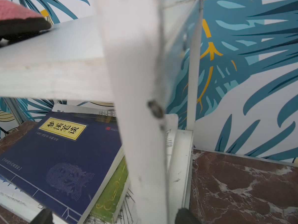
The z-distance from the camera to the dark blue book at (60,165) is 193 millimeters.
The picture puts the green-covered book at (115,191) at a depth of 174 millimeters.
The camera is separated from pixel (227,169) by 442 millimeters.
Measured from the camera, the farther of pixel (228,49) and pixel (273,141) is pixel (273,141).
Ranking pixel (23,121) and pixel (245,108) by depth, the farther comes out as pixel (23,121).
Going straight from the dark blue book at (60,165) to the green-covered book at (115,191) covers 81 millimeters.
